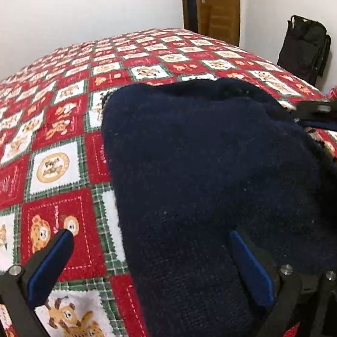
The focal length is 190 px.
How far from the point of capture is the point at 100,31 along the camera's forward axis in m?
1.516

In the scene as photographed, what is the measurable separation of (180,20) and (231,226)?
2.516 metres

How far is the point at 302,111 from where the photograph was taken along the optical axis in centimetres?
13.7

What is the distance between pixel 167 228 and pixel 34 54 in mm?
2169

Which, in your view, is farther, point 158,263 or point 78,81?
point 78,81

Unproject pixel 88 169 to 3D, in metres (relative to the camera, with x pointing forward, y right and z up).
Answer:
(0.207, -0.094, 0.000)

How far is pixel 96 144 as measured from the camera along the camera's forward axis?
236 millimetres

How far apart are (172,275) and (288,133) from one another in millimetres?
160

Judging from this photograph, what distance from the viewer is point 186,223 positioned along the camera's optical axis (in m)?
0.109

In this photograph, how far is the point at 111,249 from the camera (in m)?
0.146

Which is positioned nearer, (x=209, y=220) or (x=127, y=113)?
(x=209, y=220)

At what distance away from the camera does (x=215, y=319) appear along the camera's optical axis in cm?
7.8

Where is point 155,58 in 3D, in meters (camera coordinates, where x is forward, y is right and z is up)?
(0.483, -0.031, 0.329)

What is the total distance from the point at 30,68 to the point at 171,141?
1.204 m

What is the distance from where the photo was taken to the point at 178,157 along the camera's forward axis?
136mm

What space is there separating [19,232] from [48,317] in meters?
0.101

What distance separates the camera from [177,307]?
86 mm

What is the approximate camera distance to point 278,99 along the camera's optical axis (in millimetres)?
307

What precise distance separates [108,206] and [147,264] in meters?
0.090

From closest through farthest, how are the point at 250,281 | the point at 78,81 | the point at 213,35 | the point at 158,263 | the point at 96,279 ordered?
the point at 250,281
the point at 158,263
the point at 96,279
the point at 78,81
the point at 213,35

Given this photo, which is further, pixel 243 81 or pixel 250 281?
pixel 243 81

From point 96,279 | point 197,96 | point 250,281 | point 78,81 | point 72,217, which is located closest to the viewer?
point 250,281

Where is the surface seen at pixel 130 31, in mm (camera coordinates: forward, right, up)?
(1660, -386, 1557)
